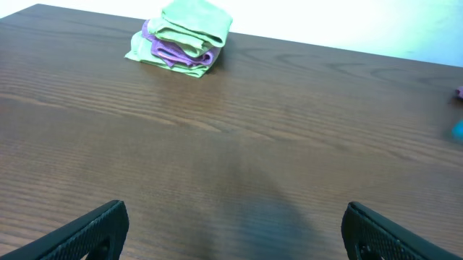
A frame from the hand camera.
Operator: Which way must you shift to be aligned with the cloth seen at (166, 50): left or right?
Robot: Left
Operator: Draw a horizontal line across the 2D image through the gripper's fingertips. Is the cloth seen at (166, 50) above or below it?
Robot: Above
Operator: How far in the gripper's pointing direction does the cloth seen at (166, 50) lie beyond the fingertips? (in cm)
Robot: 33.1 centimeters
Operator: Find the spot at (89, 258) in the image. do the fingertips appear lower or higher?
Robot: Higher
